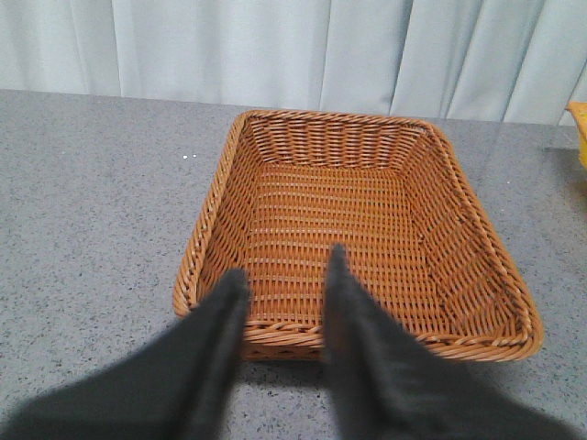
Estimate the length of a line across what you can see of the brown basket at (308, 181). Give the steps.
True size ≈ 24.2 cm
Edges: (193, 234), (496, 236)
Size in pixels = sqrt((496 - 193)^2 + (236 - 234)^2) = 303 px
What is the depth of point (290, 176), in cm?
53.0
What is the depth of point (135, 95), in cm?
71.5
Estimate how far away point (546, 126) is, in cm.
73.5
